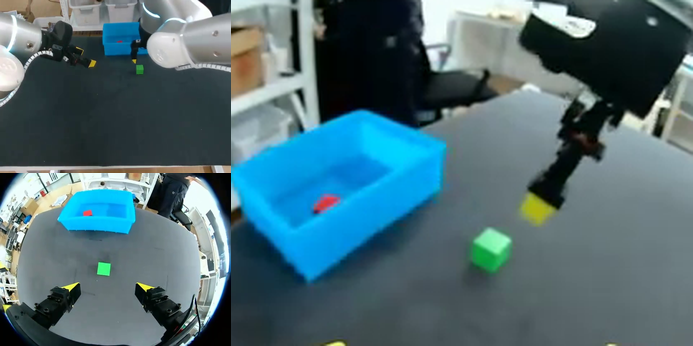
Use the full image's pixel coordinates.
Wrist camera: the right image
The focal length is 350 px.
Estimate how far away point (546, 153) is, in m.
0.60
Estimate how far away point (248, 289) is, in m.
0.31
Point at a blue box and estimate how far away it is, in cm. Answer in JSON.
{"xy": [329, 239], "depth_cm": 32.7}
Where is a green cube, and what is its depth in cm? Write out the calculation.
Position in the image: (491, 251)
Opposite edges: (479, 267), (500, 231)
Apparent size = √((500 - 479)² + (267 - 231)²) = 42 px
Actual size ≈ 4.4 cm
Depth = focal length × actual size / apparent size = 350 × 4.4 / 42 = 36.7 cm
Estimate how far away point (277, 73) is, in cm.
128.7
